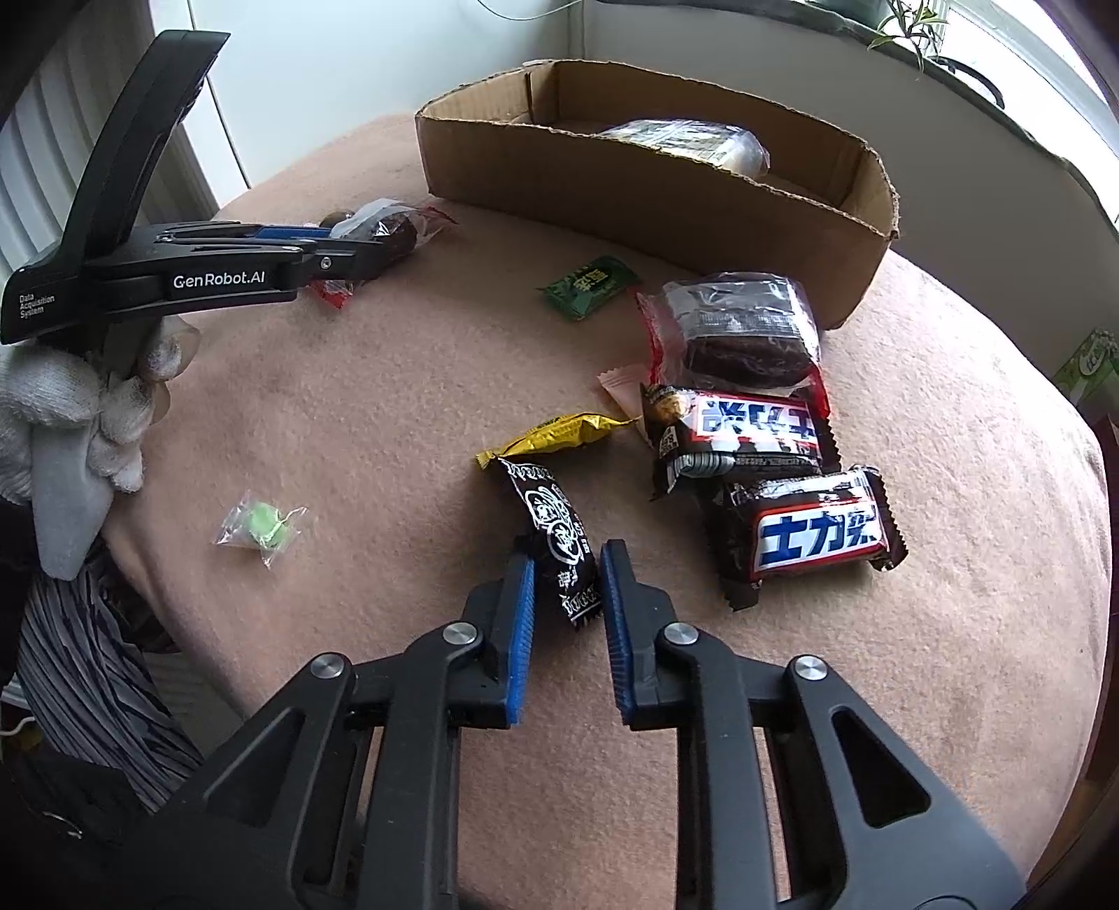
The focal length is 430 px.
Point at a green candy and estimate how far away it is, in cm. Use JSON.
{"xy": [591, 283], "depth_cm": 18.4}
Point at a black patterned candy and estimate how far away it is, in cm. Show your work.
Position in the image: (559, 531)
Edges: (524, 462), (591, 615)
Apparent size = sqrt((591 - 524)^2 + (615 - 462)^2) = 167 px
True size ≈ 4.8 cm
Depth = focal length * true size / apparent size = 430 * 4.8 / 167 = 12.4 cm
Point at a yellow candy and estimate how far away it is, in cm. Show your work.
Position in the image: (559, 434)
Edges: (477, 453), (619, 419)
Apparent size = sqrt((619 - 477)^2 + (453 - 419)^2) = 146 px
True size ≈ 4.9 cm
Depth = focal length * true size / apparent size = 430 * 4.9 / 146 = 14.4 cm
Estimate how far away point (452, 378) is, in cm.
16.2
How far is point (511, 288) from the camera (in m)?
0.19
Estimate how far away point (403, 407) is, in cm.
15.5
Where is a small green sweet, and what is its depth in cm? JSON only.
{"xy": [262, 526], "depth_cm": 11.8}
